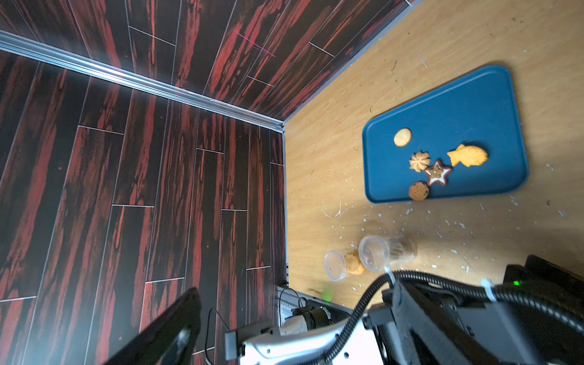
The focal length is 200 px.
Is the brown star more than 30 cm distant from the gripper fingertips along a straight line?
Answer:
yes
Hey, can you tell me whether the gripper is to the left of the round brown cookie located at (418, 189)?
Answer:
yes
